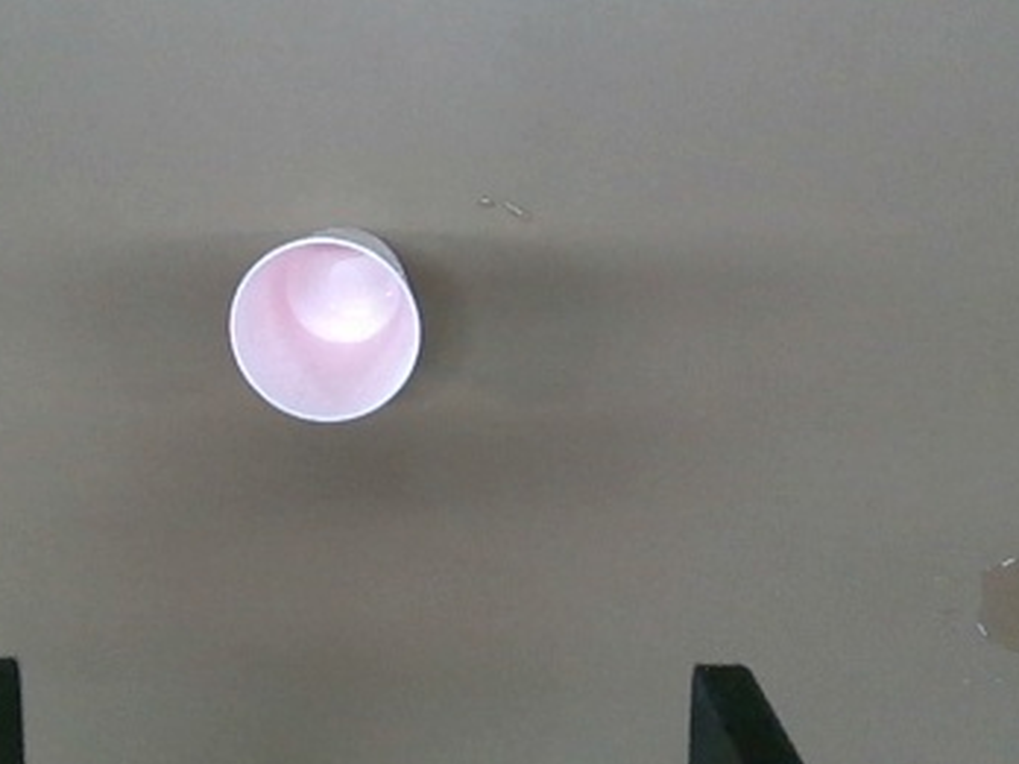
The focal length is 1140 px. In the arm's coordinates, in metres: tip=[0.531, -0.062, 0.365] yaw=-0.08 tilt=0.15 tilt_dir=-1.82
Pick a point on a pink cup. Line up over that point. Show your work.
Pink cup: pixel (323, 314)
Where the gripper would land: (429, 209)
Offset right in the picture ~ -0.051 m
Offset up in the picture ~ -0.048 m
Picture right, in the arm's axes = (cos(yaw), sin(yaw)) = (cos(-0.08), sin(-0.08)) = (0.997, -0.080)
Picture up, in the arm's axes = (-sin(yaw), cos(yaw)) = (0.080, 0.997)
Move = offset right * picture right + offset up * picture up = -0.051 * (0.997, -0.080) + (-0.048) * (0.080, 0.997) = (-0.055, -0.044) m
Target = tip + move = (0.531, -0.062) + (-0.055, -0.044) = (0.476, -0.106) m
Distance to move = sqrt((-0.055)**2 + (-0.044)**2) = 0.070 m
Lined up before moving (within 0.02 m)? 0.070 >= 0.02, so no
